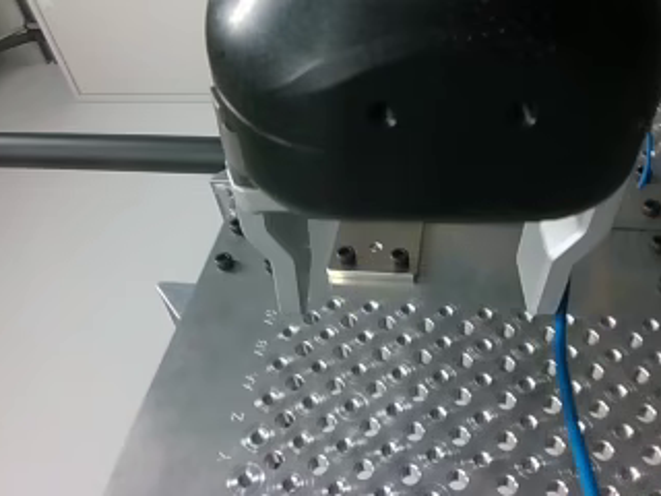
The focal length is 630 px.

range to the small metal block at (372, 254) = 353 millimeters
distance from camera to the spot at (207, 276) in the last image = 365 millimeters
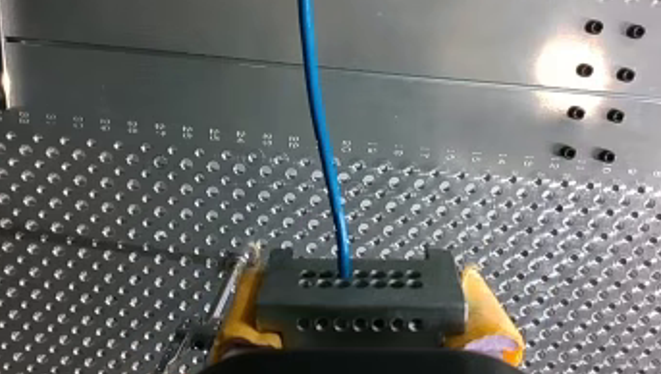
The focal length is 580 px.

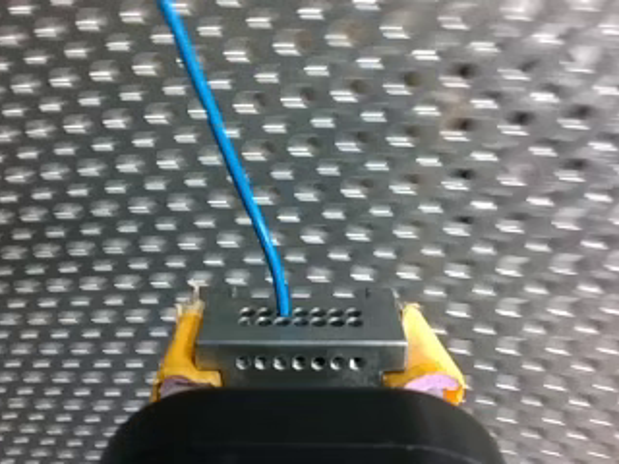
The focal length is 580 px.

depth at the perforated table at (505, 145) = 222 millimeters
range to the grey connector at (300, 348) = 112 millimeters
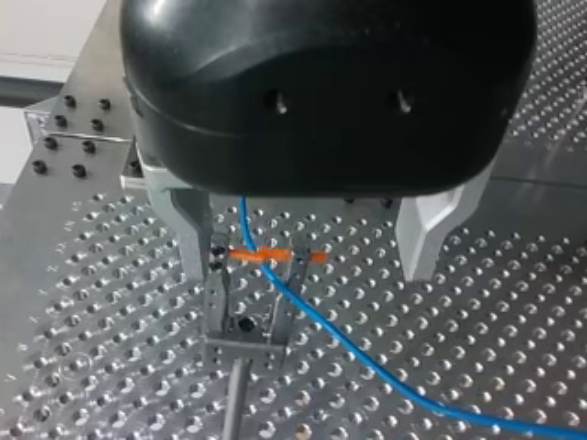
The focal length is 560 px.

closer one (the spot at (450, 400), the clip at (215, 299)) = the clip at (215, 299)
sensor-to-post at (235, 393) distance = 228 millimeters
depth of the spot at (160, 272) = 368 millimeters
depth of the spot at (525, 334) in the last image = 375 millimeters
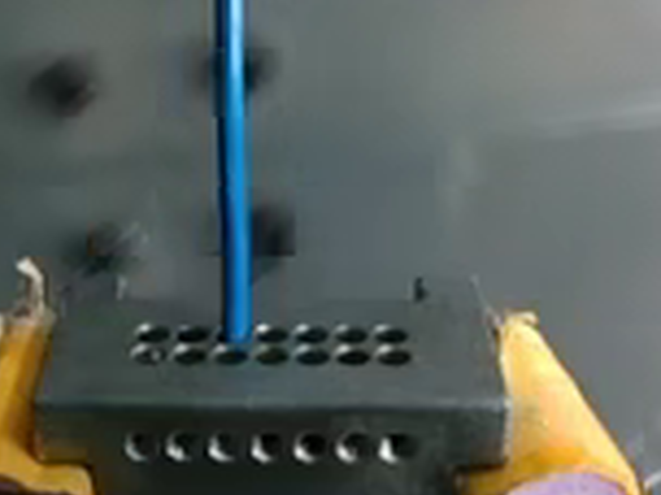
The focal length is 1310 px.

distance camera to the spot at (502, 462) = 113 millimeters
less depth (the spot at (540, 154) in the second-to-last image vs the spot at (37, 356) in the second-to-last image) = the spot at (37, 356) in the second-to-last image
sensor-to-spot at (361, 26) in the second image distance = 416 millimeters
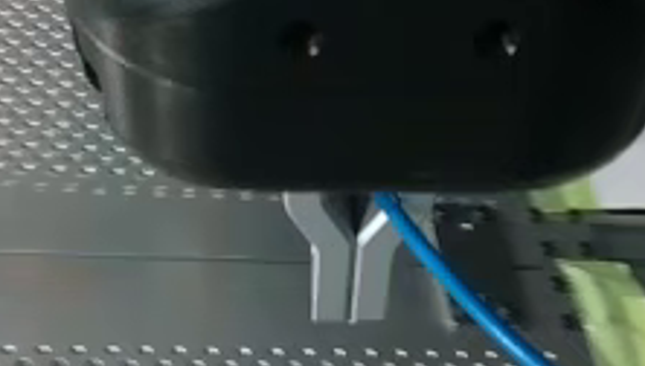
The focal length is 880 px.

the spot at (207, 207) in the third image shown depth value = 261 millimeters
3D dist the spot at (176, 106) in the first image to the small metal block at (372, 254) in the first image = 1587 millimeters
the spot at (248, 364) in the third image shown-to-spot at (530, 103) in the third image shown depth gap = 100 millimeters
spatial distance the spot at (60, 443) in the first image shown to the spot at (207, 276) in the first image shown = 920 millimeters
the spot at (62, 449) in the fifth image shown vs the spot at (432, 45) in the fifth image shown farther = the spot at (432, 45) in the fifth image shown
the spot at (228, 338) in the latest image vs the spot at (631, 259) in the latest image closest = the spot at (228, 338) in the latest image
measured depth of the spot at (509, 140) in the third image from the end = 536 millimeters
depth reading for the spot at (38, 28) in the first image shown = 2013 millimeters
